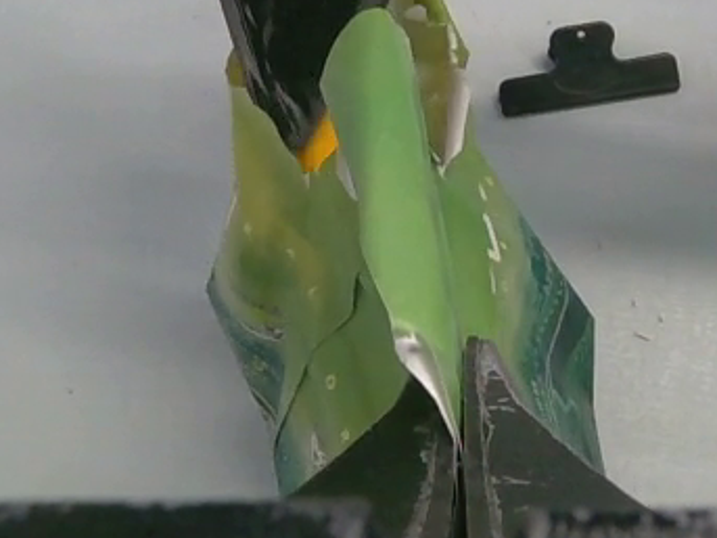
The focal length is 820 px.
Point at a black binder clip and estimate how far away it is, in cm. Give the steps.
Position in the image: (586, 76)
Opposite edges: (580, 26), (591, 103)
Apparent span = sqrt((591 - 580)^2 + (103 - 26)^2) = 78 px
Real span ≈ 4.3 cm
Distance from the camera = focal length * real span / apparent span = 820 * 4.3 / 78 = 45.2 cm
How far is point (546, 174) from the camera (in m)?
0.448
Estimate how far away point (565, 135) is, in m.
0.455
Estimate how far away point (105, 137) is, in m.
0.475
